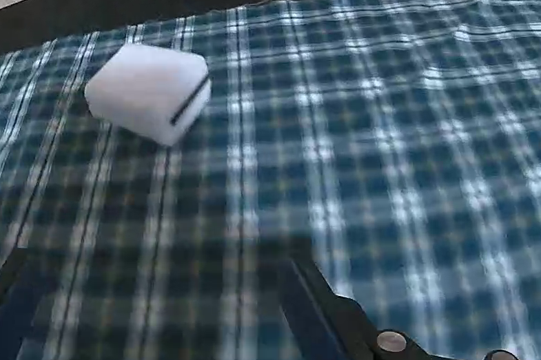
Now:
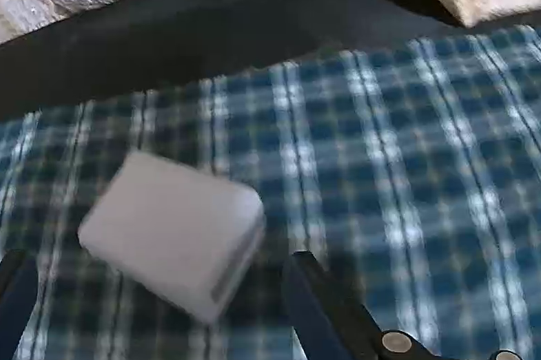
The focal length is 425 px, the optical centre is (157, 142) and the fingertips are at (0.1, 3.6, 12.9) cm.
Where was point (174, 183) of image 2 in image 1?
[152, 55]
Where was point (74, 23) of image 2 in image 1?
out of view
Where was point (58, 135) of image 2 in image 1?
[70, 51]
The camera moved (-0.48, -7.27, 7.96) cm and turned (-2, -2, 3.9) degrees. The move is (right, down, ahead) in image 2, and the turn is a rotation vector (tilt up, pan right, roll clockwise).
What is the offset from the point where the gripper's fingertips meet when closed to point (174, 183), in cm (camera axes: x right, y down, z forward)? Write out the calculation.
Match in image 1: (152, 55)
Lens distortion: small
Corrected for the turn = (152, 55) rotated by (2, 2, -3.9) degrees = (160, 39)
Disparity in y = 39 - 183 = -144 px
Pixels from centre = 39 - 142 = -103 px
Depth = (focal length * move down - pixels from centre * move ahead) / disparity = (425 * (-7.27) - (-103) * 7.96) / (-144) = (-3089.75 - (-819.88)) / (-144) = -2269.87 / (-144) = 15.8 cm
Right of the camera = (x - centre x) * depth / focal length = (174 - 157) * 15.8 / 425 = 0.6 cm
Down from the camera = (y - centre y) * depth / focal length = (183 - 142) * 15.8 / 425 = 1.5 cm
From the fingertips = (right, down, depth) - fingertips = (0.6, 1.5, 15.8) - (0.1, 3.6, 12.9) = (0.5, -2.1, 2.9) cm
Between the fingers? no
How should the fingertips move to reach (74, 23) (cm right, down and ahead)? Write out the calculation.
Match in image 1: out of view, so can't triangulate
Estimated depth ≈ 30.2 cm
Right of the camera ≈ -6.2 cm
Down from the camera ≈ -8.9 cm
From the fingertips = (right, down, depth) - fingertips = (-6.2, -8.9, 30.2) - (0.1, 3.6, 12.9) = (-6.3, -12.5, 17.3) cm
Between the fingers? no
